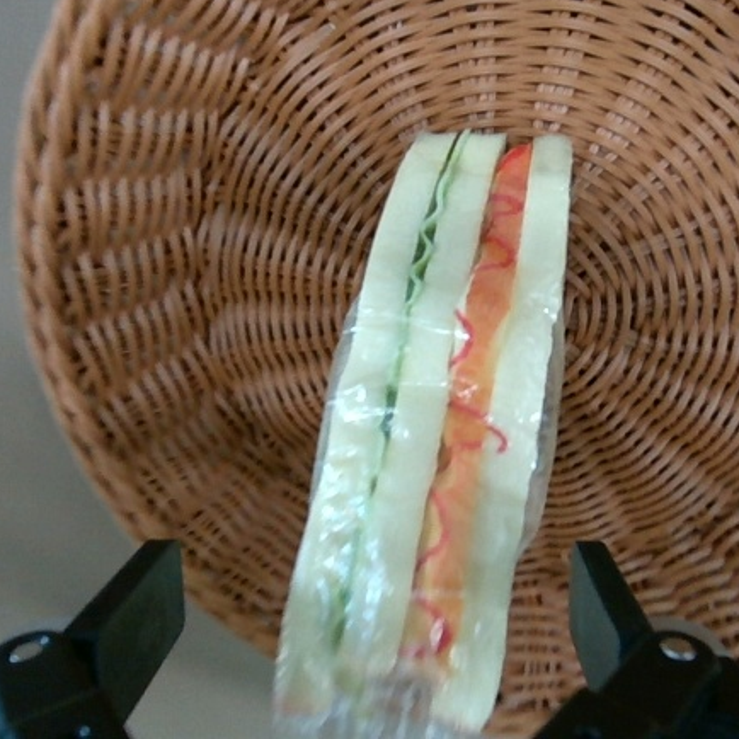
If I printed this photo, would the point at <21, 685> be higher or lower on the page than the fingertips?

lower

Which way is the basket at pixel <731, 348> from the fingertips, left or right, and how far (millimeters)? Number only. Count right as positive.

110

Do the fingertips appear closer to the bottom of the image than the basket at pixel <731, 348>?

yes

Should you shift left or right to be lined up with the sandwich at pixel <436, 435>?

right

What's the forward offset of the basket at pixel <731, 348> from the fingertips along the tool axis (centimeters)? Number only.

5.6

